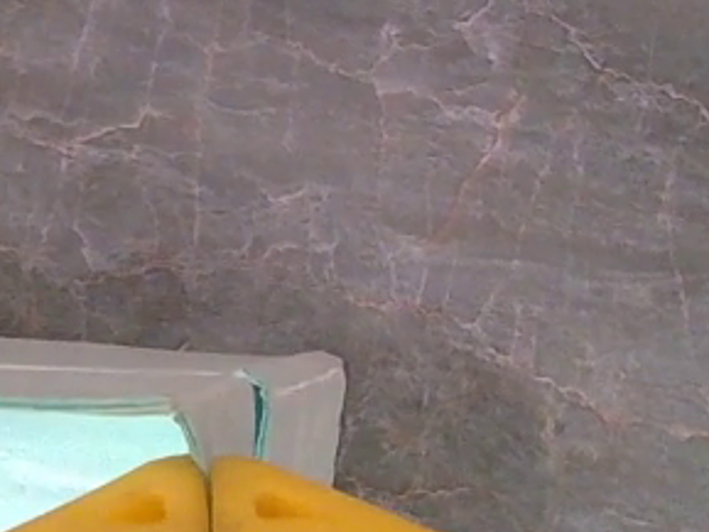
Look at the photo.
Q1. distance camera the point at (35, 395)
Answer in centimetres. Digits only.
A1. 11.7

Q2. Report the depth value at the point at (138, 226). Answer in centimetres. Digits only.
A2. 23.4

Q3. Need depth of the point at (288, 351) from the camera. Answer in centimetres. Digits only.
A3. 22.8

